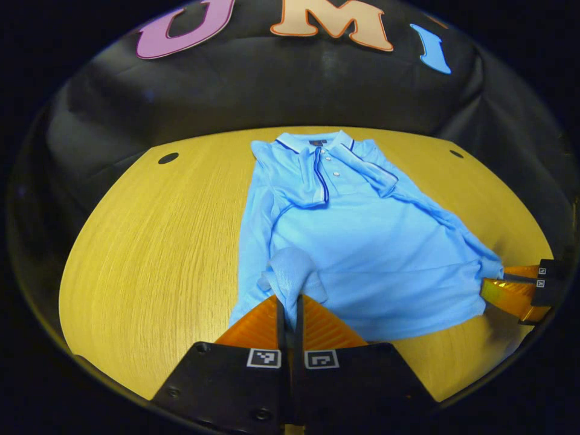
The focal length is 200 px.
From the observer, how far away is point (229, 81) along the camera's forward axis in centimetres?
34.0

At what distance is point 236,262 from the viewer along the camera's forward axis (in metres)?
0.184

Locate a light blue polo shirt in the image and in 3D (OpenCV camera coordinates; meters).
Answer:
(354, 235), at (0.071, 0.023, 0.203)

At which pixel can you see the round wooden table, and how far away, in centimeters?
(149, 241), 20.2 centimeters

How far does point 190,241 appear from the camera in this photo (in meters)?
0.203

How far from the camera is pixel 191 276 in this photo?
171 mm

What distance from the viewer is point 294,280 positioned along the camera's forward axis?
143 mm

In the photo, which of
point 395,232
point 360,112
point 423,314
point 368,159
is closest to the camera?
point 423,314

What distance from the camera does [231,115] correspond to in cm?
42.6

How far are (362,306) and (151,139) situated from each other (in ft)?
2.167

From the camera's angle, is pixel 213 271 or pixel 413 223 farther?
pixel 413 223

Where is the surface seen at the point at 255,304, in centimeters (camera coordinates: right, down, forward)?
(-3.0, 8.3, 14.6)

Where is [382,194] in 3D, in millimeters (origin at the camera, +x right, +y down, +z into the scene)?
(128, -36, 244)

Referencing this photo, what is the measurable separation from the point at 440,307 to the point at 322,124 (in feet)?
1.751

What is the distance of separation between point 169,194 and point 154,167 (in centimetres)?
16.5

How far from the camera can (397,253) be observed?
0.183m

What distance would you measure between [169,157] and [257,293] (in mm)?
423

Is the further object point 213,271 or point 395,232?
point 395,232

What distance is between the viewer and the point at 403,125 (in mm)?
478
